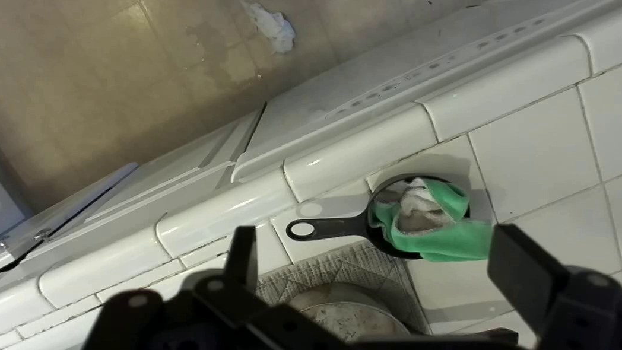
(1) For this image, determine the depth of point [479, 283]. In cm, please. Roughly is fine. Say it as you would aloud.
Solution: fifty centimetres
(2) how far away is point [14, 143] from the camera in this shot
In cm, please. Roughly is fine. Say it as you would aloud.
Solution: one hundred forty centimetres
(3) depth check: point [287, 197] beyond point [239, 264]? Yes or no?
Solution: yes
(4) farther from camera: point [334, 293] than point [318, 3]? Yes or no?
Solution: no
